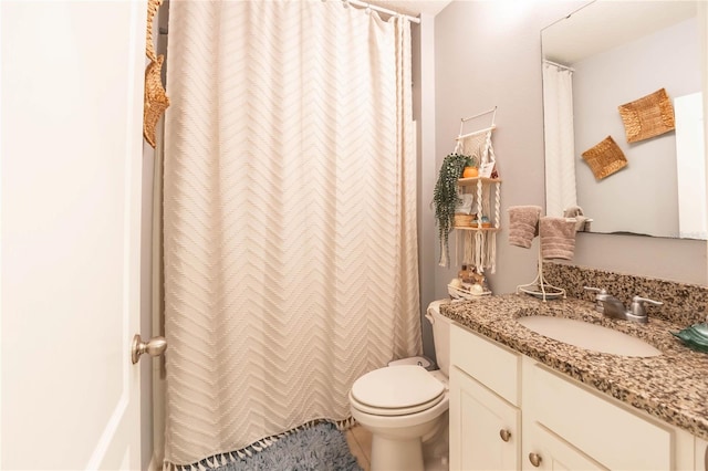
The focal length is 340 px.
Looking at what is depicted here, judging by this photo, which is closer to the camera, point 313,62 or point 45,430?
point 45,430

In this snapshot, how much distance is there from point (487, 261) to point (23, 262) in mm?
1769

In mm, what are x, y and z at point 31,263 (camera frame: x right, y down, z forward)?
(-320, 28, 333)

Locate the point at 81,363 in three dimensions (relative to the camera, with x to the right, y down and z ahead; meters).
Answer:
(-0.37, 0.17, 0.45)

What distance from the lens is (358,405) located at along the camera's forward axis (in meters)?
1.39

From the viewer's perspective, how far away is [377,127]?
1.98 metres

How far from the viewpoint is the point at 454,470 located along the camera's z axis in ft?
3.90

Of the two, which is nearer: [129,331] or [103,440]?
[103,440]

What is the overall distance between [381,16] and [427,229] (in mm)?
1380

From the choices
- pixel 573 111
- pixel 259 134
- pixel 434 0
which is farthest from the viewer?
pixel 434 0

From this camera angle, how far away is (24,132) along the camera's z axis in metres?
0.32

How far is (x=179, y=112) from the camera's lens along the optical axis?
1552 millimetres

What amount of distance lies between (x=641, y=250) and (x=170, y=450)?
81.8 inches

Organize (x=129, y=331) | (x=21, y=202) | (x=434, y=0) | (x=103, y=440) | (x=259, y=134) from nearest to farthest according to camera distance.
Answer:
1. (x=21, y=202)
2. (x=103, y=440)
3. (x=129, y=331)
4. (x=259, y=134)
5. (x=434, y=0)

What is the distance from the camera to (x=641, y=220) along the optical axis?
1.16 meters

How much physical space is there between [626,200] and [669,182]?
0.13 m

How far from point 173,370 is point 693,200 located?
2.04 m

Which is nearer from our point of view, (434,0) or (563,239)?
(563,239)

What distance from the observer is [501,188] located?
1714 millimetres

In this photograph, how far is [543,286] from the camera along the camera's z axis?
1.40m

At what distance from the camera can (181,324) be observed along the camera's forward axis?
1524 mm

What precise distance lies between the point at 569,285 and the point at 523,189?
1.58 feet

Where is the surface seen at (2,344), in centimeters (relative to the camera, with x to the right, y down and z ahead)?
(-30, 9, 29)
